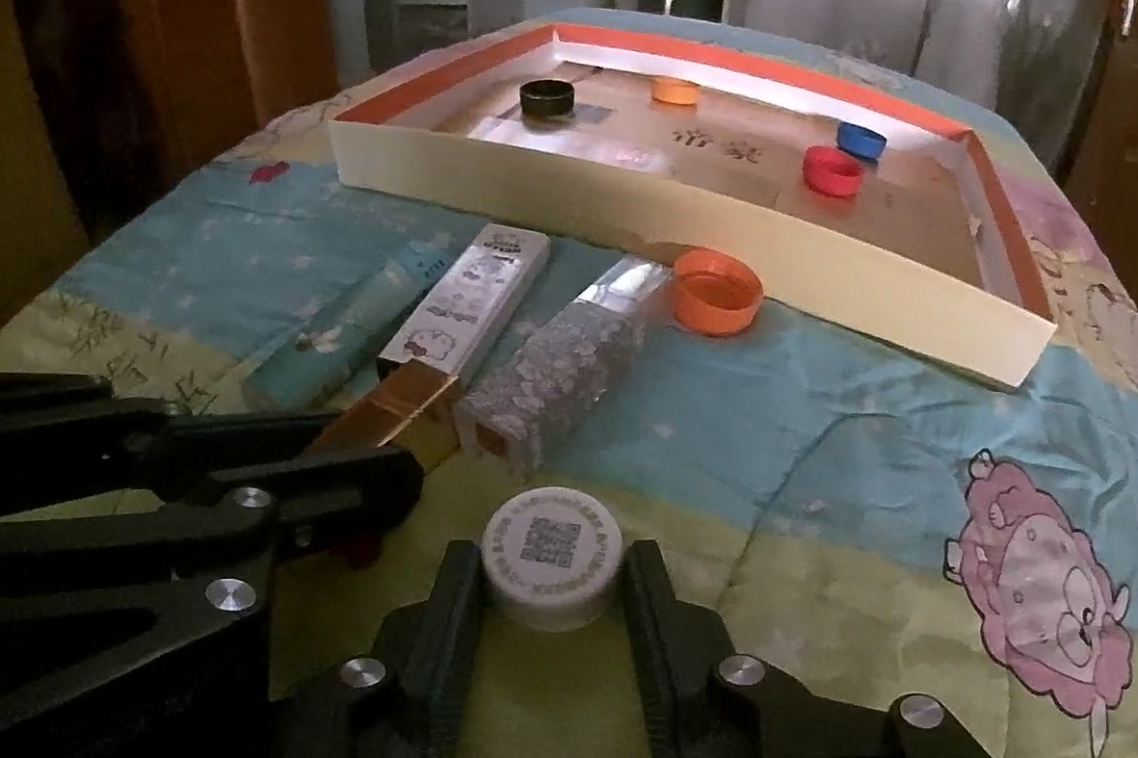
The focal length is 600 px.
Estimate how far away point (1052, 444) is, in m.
0.152
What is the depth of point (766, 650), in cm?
11.4
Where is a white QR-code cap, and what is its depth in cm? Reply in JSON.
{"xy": [549, 546], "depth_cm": 11.8}
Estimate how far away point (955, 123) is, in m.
0.283
